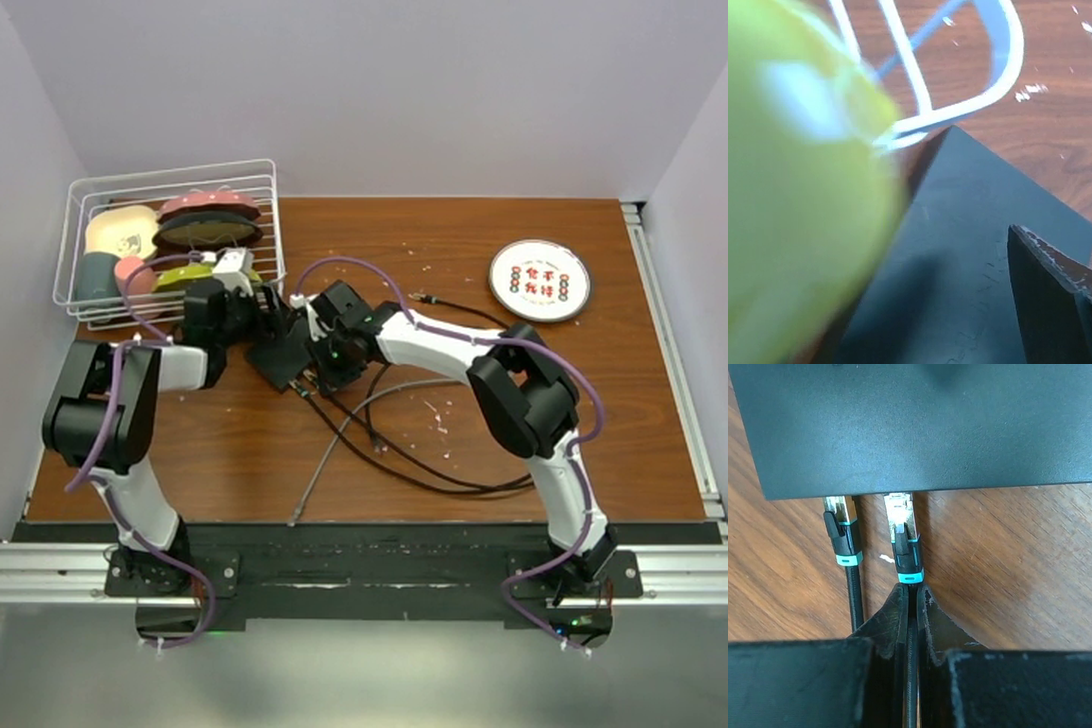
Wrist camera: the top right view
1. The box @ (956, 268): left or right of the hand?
Right.
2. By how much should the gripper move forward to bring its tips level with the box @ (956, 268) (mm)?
The box @ (956, 268): 5 mm.
